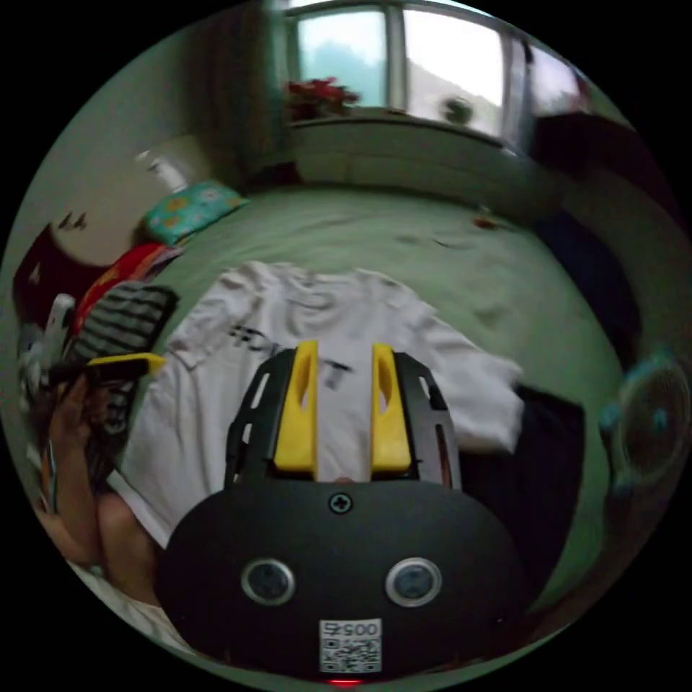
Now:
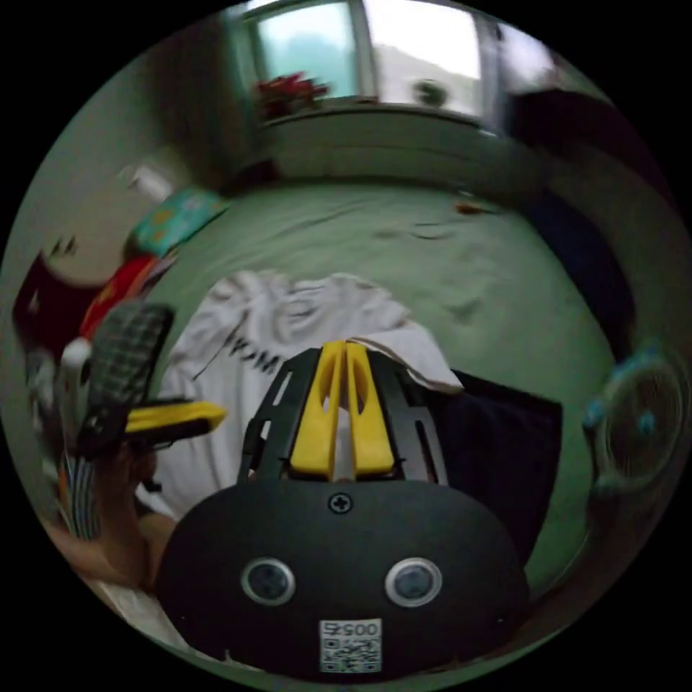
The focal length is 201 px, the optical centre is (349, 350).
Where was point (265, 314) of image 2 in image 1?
[279, 305]
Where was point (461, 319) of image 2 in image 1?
[485, 323]
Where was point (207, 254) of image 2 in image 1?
[220, 245]
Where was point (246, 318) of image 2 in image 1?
[258, 308]
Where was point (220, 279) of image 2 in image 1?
[232, 268]
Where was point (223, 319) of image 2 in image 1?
[231, 307]
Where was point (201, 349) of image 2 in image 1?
[204, 338]
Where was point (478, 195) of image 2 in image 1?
[495, 212]
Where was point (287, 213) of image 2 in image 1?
[306, 212]
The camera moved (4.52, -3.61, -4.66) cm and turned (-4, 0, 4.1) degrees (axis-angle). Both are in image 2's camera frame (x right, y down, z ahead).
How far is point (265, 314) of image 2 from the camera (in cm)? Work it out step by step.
In image 1: (279, 305)
Lens distortion: small
Without the rotation = (279, 305) rotated by (4, 0, -4.1) degrees = (274, 295)
Shift in y = 295 − 314 = -19 px
Pixels from centre = 295 − 350 = -55 px
Depth = (focal length × move down − pixels from centre × move ahead) ÷ shift = (201 × (-3.61) − (-55) × (-4.66)) ÷ (-19) = (-725.61 − 256.3) ÷ (-19) = -981.91 ÷ (-19) = 51.7 cm
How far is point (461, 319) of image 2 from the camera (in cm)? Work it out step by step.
In image 1: (485, 323)
Lens distortion: too large to triangulate
Depth ≈ 46.8 cm
